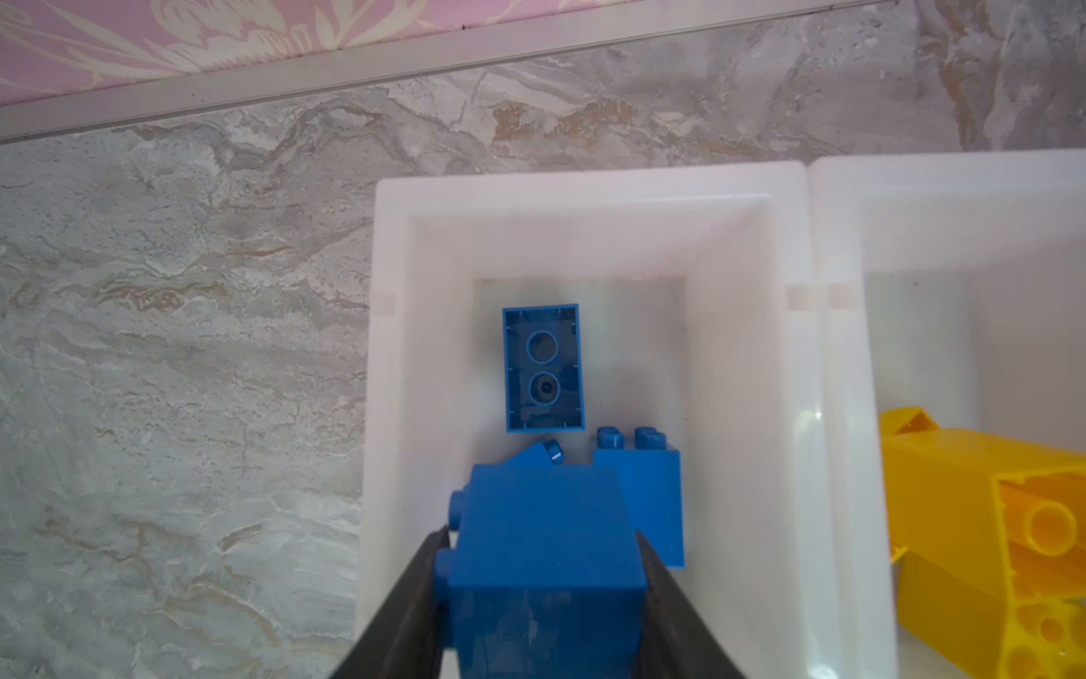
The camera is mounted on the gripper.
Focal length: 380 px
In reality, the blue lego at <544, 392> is 3.1 centimetres wide.
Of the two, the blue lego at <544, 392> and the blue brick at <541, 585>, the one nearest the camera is the blue brick.
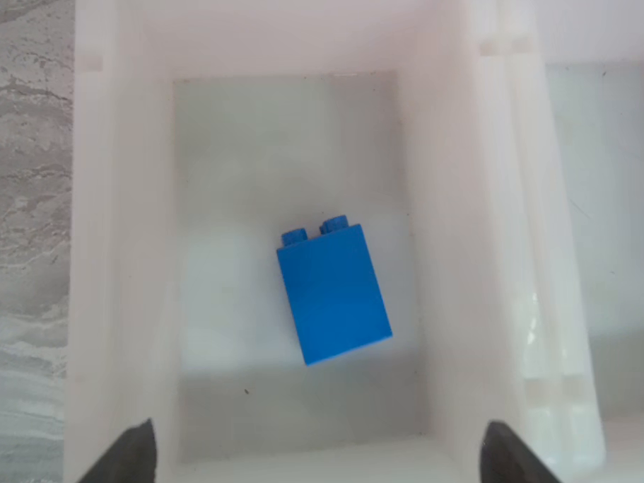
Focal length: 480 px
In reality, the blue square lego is 3.1 centimetres wide.
